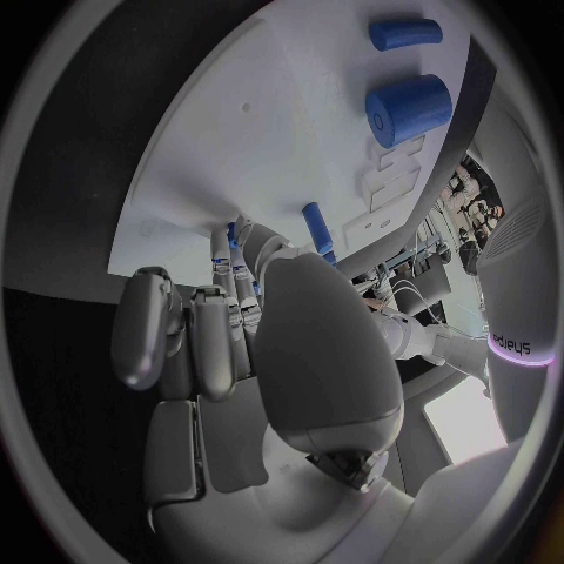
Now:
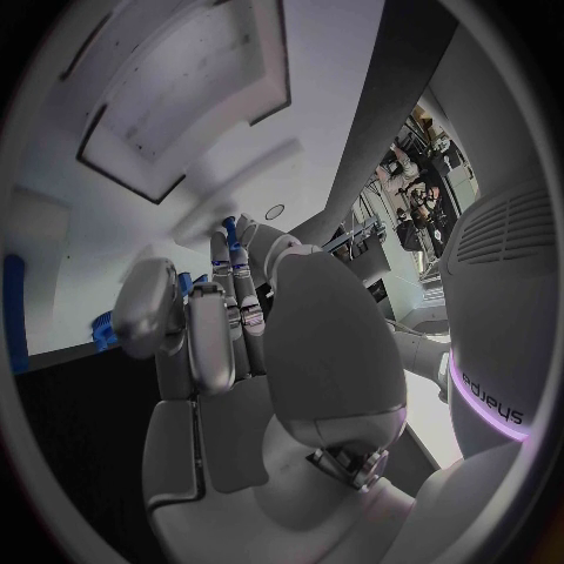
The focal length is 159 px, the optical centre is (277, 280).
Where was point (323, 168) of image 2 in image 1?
[409, 203]
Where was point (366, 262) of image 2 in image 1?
[427, 281]
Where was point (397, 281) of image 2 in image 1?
[458, 309]
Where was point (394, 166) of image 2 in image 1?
[455, 182]
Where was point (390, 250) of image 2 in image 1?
[452, 273]
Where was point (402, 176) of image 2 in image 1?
[463, 194]
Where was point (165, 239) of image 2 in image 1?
[341, 228]
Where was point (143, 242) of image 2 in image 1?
[334, 227]
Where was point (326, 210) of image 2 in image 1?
[403, 227]
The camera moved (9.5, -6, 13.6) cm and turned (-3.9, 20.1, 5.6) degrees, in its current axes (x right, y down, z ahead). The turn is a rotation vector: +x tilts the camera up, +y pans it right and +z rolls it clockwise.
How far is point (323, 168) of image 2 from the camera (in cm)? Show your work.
In image 1: (409, 203)
Lens distortion: too large to triangulate
Depth by eye ≈ 14.4 cm
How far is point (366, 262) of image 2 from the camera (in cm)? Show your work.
In image 1: (427, 281)
Lens distortion: too large to triangulate
Depth by eye ≈ 133.1 cm
